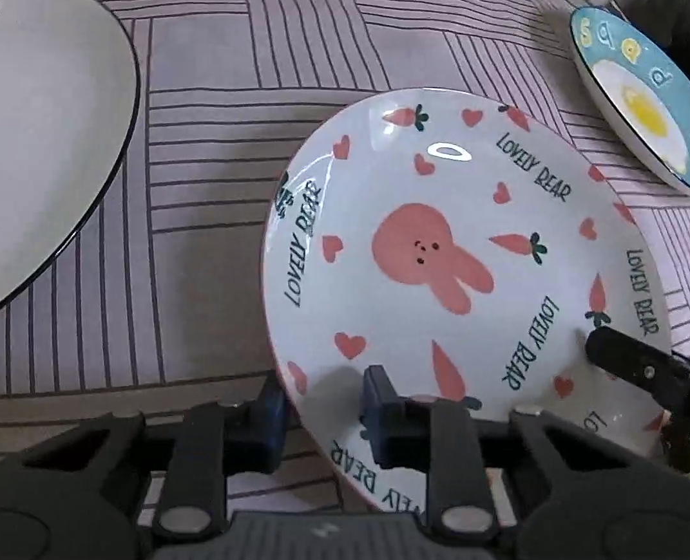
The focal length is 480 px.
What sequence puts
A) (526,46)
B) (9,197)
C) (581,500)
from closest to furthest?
(581,500), (9,197), (526,46)

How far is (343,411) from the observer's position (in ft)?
0.499

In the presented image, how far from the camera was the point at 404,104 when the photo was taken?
0.675 ft

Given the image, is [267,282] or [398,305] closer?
[267,282]

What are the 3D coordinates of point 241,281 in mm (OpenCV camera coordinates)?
(-40, 1, 185)

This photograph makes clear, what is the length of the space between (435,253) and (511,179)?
0.206 feet

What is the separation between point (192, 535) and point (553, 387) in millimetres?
178

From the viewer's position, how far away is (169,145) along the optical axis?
0.199m

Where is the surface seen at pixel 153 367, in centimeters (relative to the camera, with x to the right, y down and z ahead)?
(-6.8, 3.2, 16.2)

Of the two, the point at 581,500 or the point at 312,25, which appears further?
the point at 312,25

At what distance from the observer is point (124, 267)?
172 mm

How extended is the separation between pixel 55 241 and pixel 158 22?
0.155 meters

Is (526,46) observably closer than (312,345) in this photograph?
No

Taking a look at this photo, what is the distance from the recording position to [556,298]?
0.215 m

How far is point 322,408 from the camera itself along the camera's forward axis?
0.485 ft

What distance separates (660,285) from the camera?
209 millimetres

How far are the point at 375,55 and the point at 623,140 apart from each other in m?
0.181

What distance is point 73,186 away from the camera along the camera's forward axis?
16.5 centimetres

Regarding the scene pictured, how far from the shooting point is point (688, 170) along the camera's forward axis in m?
0.323

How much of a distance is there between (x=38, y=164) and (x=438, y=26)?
259 mm

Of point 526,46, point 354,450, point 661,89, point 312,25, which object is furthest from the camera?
point 661,89

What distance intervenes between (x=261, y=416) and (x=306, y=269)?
76mm

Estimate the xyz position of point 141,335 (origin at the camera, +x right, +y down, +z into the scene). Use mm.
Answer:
(-74, 20, 165)
